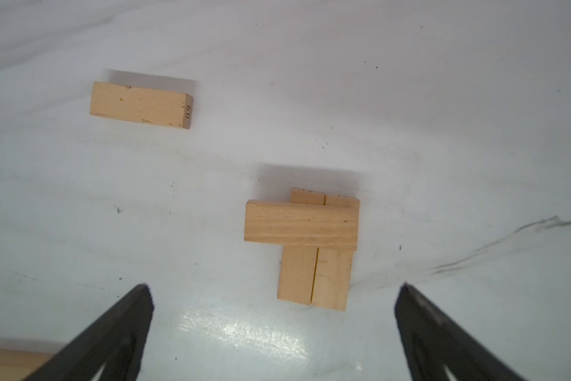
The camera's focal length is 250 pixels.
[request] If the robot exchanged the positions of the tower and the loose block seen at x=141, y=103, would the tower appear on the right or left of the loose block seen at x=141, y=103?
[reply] left
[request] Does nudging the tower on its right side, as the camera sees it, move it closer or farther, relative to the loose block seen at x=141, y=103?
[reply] closer
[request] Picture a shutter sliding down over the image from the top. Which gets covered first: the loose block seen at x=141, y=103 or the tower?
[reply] the loose block
